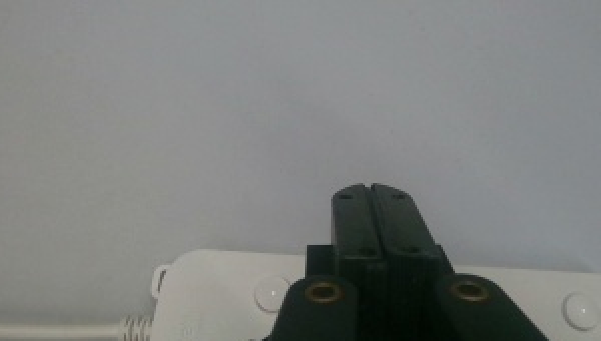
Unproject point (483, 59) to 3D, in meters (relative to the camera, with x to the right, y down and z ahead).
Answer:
(0.111, -0.067, 0.260)

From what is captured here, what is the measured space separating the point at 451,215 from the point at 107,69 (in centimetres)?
20.9

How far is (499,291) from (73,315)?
0.644 feet

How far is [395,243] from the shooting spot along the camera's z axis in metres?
0.080

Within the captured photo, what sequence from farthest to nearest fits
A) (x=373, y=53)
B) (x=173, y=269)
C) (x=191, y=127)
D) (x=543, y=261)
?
(x=373, y=53) → (x=191, y=127) → (x=543, y=261) → (x=173, y=269)

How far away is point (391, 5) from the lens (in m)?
0.278

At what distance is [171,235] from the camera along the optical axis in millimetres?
216

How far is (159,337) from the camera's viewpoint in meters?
0.167

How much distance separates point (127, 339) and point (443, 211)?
15.8 cm

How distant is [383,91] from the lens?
25.1 cm

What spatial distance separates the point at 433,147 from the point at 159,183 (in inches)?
5.79

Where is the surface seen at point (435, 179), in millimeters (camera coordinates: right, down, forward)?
(72, 5, 228)

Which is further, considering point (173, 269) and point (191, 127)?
point (191, 127)

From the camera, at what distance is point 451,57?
261 millimetres

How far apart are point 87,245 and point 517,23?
0.279m

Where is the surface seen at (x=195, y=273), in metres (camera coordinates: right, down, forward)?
(-0.043, 0.042, 0.177)

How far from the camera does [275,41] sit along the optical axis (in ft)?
0.874

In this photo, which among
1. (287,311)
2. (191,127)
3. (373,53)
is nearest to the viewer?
(287,311)

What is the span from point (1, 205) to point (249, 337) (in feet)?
0.491

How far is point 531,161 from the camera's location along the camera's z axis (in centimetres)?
23.2

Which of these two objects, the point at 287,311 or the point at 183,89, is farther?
the point at 183,89

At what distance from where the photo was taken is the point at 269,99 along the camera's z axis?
0.249 meters

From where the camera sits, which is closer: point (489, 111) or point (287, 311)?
point (287, 311)
